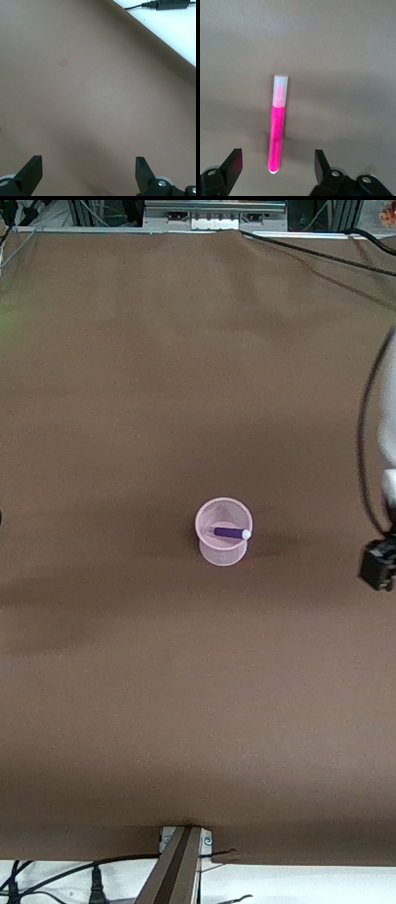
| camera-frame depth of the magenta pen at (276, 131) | 19.4 cm. |
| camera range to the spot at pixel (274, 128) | 19.3 cm. |
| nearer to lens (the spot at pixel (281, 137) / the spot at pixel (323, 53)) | The spot at pixel (323, 53). |
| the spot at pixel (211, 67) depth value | 18.3 cm. |
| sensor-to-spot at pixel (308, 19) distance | 16.6 cm. |
